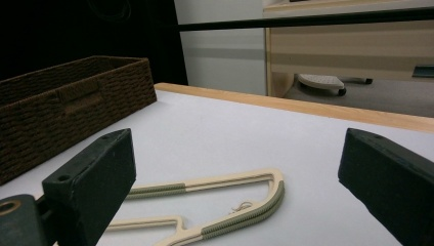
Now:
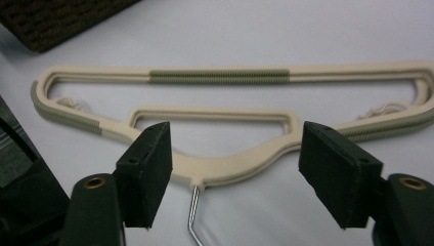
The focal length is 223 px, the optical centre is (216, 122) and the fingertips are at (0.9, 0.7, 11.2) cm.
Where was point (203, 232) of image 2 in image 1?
out of view
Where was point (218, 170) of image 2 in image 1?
out of view
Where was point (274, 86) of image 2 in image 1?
[176, 196]
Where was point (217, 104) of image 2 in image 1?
[131, 215]
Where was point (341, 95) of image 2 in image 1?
[219, 198]
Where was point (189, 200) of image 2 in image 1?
out of view
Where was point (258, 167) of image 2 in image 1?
out of view
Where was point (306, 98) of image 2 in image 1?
[195, 204]
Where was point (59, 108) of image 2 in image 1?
out of view
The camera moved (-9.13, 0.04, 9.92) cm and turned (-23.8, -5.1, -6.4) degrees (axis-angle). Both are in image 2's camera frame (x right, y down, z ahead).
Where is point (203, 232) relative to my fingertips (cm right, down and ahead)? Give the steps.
Same point in image 1: out of view, so can't triangulate
Depth by eye ≈ 15.3 cm
Right of the camera = (x - centre x) × depth / focal length = (203 - 216) × 15.3 / 223 = -0.9 cm
Down from the camera = (y - centre y) × depth / focal length = (232 - 122) × 15.3 / 223 = 7.5 cm
From the fingertips = (right, down, depth) - fingertips = (-0.9, 7.5, 15.3) - (0.9, 0.7, 11.2) = (-1.8, 6.8, 4.1) cm
If I closed now, would that point be between the fingertips? no
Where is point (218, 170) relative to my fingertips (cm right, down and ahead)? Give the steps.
Same point in image 1: out of view, so can't triangulate
Depth by eye ≈ 17.5 cm
Right of the camera = (x - centre x) × depth / focal length = (218 - 216) × 17.5 / 223 = 0.2 cm
Down from the camera = (y - centre y) × depth / focal length = (170 - 122) × 17.5 / 223 = 3.8 cm
From the fingertips = (right, down, depth) - fingertips = (0.2, 3.8, 17.5) - (0.9, 0.7, 11.2) = (-0.7, 3.1, 6.3) cm
If I closed now, would that point be between the fingertips? no
